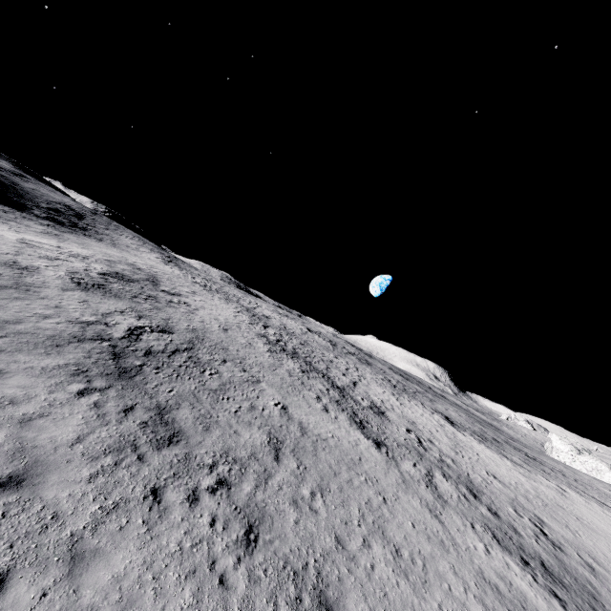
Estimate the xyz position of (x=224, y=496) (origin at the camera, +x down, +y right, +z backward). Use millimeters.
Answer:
(5796, -2443, -9250)

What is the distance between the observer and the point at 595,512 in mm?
23016

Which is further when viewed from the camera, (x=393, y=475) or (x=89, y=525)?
(x=393, y=475)

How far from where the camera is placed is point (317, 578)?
320 inches

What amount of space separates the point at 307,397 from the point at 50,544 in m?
15.4

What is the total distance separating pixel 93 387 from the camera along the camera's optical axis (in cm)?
1116

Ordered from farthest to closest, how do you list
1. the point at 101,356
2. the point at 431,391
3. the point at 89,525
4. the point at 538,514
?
the point at 431,391 → the point at 538,514 → the point at 101,356 → the point at 89,525

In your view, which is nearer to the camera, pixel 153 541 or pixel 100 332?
pixel 153 541

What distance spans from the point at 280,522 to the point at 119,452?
17.2 ft

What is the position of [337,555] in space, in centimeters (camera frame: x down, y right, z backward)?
(744, 95, -911)

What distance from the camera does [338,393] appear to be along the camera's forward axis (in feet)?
81.1

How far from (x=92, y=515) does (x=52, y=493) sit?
1.07 m

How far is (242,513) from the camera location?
29.5 ft

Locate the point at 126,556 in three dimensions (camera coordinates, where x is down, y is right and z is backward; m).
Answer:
(5.38, -3.84, -6.56)

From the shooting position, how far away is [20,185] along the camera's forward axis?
5569 cm

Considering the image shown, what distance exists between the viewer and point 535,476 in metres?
26.3

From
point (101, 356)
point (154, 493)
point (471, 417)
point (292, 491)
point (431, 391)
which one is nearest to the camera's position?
point (154, 493)

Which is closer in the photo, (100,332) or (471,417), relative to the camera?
(100,332)

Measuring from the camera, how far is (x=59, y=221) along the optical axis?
4700 centimetres

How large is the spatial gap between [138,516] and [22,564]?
2207mm

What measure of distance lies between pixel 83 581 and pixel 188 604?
2074mm

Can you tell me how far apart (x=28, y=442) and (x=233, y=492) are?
5695 mm

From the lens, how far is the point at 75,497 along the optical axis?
284 inches
